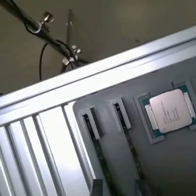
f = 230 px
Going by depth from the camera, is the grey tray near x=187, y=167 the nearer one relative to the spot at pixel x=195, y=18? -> yes
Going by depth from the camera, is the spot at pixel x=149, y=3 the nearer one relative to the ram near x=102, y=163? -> no
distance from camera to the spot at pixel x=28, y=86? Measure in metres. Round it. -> 0.29 m
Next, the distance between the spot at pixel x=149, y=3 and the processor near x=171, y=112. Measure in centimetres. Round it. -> 101 cm
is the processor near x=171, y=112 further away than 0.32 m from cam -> no
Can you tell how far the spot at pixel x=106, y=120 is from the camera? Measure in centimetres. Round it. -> 27 cm
